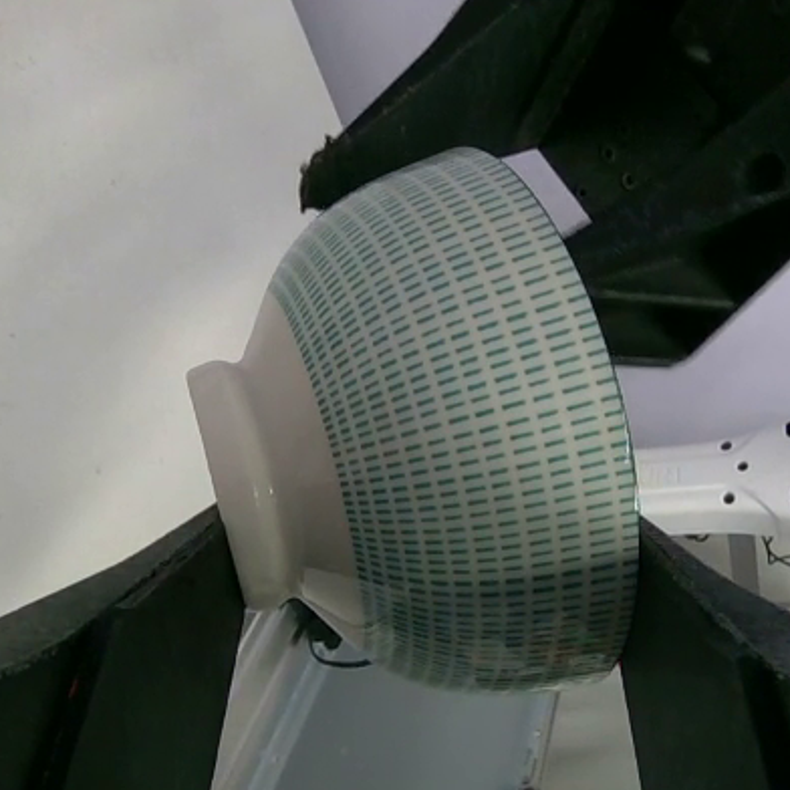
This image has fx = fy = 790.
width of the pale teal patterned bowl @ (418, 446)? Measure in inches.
Around 2.5 inches across.
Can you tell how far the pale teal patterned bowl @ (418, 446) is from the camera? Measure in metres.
Roughly 0.116 metres.
